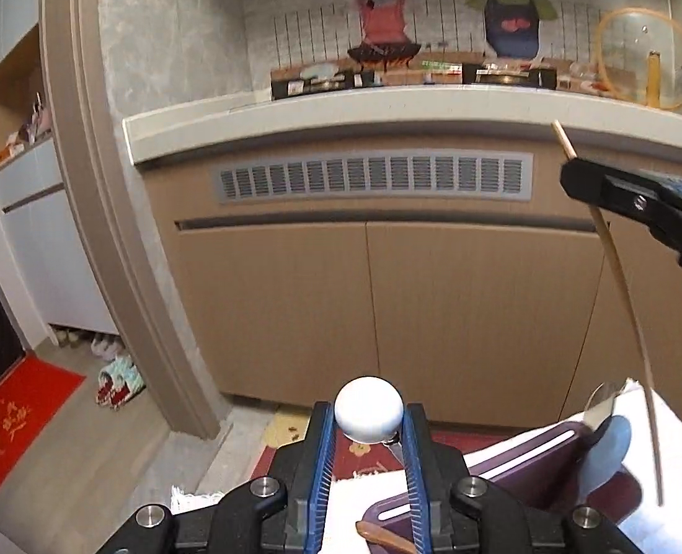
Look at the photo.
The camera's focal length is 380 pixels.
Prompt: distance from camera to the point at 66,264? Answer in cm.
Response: 130.8

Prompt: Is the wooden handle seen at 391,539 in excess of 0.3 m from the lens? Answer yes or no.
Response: no

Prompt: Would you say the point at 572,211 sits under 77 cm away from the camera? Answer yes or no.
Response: yes

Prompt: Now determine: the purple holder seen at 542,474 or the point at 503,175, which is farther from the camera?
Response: point at 503,175

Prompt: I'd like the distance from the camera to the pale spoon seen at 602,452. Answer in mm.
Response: 204

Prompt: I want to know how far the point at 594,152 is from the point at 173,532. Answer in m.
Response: 0.677

